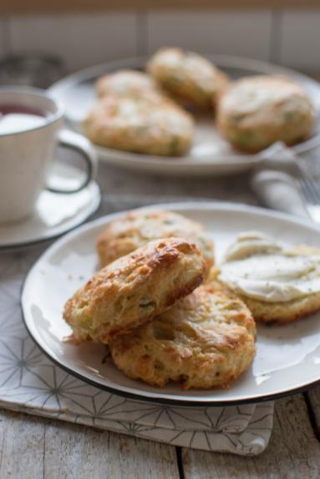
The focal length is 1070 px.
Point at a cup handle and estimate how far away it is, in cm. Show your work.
Position in the image: (85, 154)
Endpoints: (77, 133), (78, 191)
Size in pixels = √((78 - 77)² + (191 - 133)²) = 58 px
Actual size ≈ 4.1 cm
Depth = focal length × actual size / size in pixels = 1070 × 4.1 / 58 = 75.6 cm
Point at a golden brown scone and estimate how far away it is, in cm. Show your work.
Position in the image: (190, 342)
Endpoints: (115, 362), (254, 327)
Size in pixels = √((254 - 115)² + (362 - 327)²) = 143 px
Actual size ≈ 7.5 cm
Depth = focal length × actual size / size in pixels = 1070 × 7.5 / 143 = 56.1 cm
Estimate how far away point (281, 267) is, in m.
0.627
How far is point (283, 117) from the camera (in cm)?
81.7
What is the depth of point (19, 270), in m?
0.690
